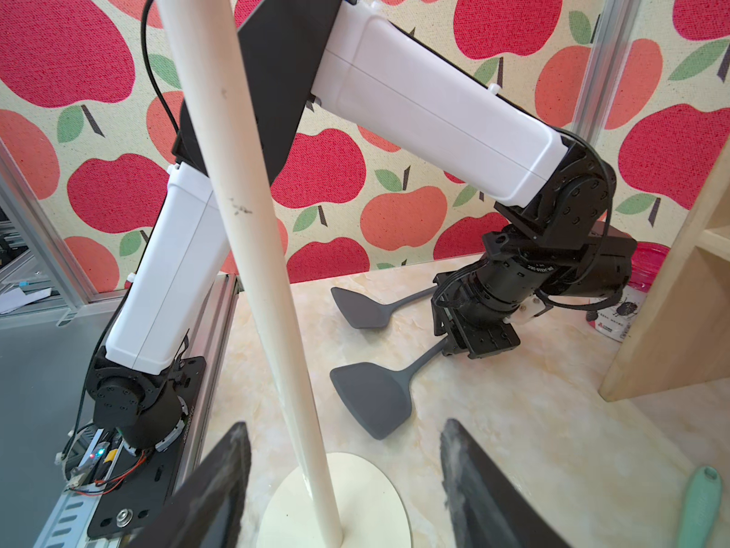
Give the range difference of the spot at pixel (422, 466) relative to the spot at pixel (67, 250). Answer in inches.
-7.8 inches.
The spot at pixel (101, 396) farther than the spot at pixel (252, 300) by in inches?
5.7 inches.
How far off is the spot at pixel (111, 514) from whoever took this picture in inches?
11.5 inches.
